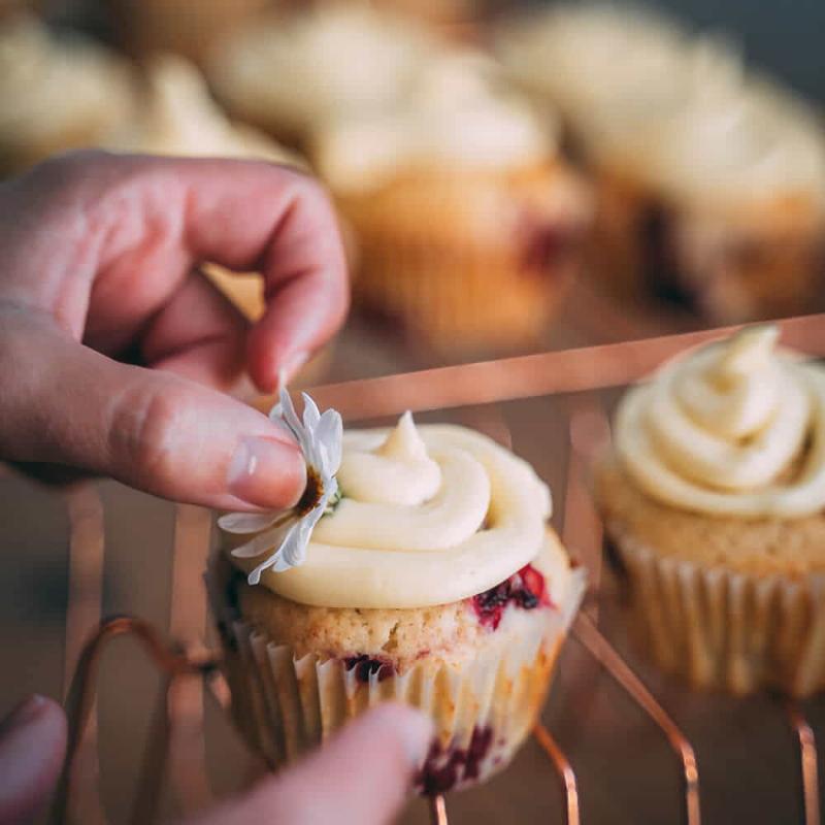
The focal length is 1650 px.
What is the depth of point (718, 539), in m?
0.357
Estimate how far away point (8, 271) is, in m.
0.317
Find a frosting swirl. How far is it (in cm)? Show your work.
Location: (422, 522)
Edges: (236, 562), (542, 485)
Size in the image = sqrt((542 - 236)**2 + (562 - 485)**2) = 316 px
Actual size ~ 6.0 cm
Depth = focal length * actual size / size in the image = 1650 * 6.0 / 316 = 31.3 cm
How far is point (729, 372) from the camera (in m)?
0.364
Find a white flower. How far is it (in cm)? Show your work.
Location: (312, 498)
Edges: (257, 583), (327, 409)
Size in the image = sqrt((327 - 257)**2 + (583 - 409)**2) = 188 px
Actual size ~ 3.4 cm
Depth = focal length * actual size / size in the image = 1650 * 3.4 / 188 = 29.8 cm
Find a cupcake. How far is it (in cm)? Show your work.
Location: (396, 595)
Edges: (223, 635), (566, 555)
Size in the image = sqrt((566 - 223)**2 + (635 - 555)**2) = 352 px
Actual size ~ 6.8 cm
Depth = focal length * actual size / size in the image = 1650 * 6.8 / 352 = 31.9 cm
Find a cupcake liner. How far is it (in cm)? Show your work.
Location: (430, 686)
Edges: (232, 692), (541, 698)
Size in the image = sqrt((541 - 232)**2 + (698 - 692)**2) = 309 px
Actual size ~ 6.2 cm
Depth = focal length * actual size / size in the image = 1650 * 6.2 / 309 = 33.1 cm
